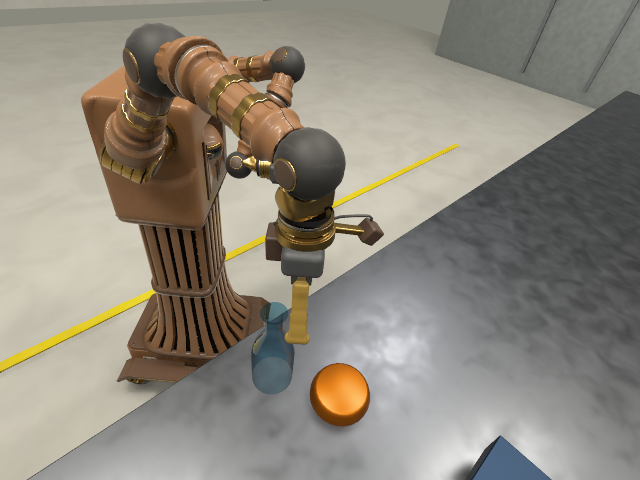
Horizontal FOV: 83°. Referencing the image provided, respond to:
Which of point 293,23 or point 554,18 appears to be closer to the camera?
point 554,18

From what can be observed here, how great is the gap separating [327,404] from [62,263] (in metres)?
1.978

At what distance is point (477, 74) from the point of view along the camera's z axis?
220.82 inches

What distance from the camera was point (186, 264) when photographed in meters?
1.183

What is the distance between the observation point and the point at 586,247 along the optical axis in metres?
1.092

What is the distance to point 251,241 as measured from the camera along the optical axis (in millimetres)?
2266

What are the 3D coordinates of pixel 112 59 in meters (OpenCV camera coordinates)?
(-2.540, -2.210, 4.456)

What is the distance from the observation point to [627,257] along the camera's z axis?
1.076m

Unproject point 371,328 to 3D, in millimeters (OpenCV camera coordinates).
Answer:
(112, 193, 794)

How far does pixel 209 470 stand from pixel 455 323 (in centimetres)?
57.2

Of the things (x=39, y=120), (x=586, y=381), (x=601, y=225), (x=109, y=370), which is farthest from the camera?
(x=39, y=120)

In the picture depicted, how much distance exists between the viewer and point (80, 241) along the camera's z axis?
2.131 metres

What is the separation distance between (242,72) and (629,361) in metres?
1.181

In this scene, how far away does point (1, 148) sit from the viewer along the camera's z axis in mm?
2767

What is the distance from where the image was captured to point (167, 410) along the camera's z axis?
0.624 m

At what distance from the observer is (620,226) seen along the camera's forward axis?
119.7 centimetres

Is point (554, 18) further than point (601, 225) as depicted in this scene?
Yes

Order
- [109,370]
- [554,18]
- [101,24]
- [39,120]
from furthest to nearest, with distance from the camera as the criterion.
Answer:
[101,24]
[554,18]
[39,120]
[109,370]

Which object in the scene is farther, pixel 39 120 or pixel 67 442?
pixel 39 120

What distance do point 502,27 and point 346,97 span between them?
2.957 meters

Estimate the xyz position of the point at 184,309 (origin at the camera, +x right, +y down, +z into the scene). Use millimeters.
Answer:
(-497, 255, 1336)

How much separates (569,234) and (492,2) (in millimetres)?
5692

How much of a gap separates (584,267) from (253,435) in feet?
3.218
